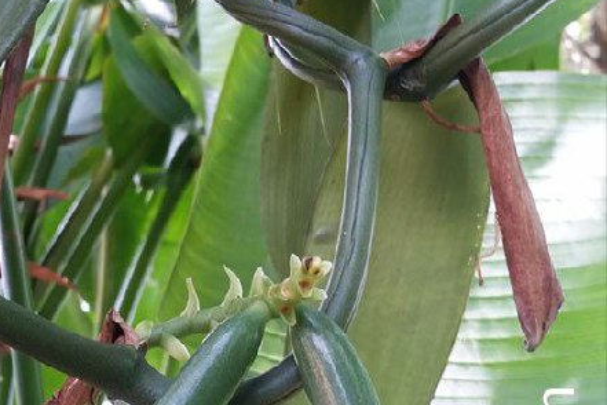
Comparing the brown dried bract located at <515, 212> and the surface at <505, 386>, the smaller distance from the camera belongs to the brown dried bract located at <515, 212>.
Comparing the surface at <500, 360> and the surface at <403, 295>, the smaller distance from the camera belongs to the surface at <403, 295>.
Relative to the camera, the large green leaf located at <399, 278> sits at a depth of 21.6 in.
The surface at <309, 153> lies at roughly 22.9 in from the camera.
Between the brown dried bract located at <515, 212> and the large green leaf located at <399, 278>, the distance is 2.3 in.
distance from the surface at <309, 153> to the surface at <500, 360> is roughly 9.3 in
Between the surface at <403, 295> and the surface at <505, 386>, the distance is 9.6 in.
